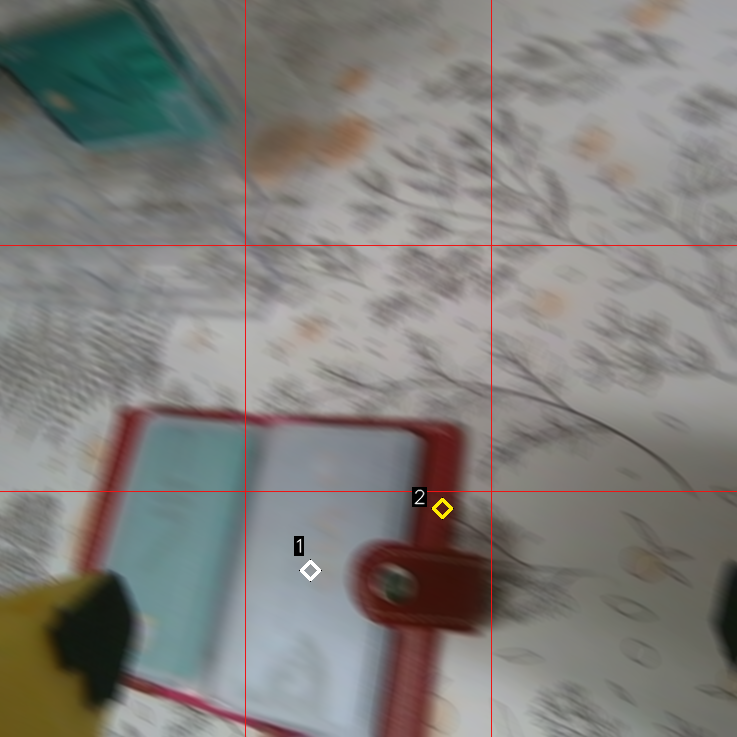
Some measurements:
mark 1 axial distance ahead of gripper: 80 millimeters
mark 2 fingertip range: 98 millimeters
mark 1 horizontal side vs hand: left
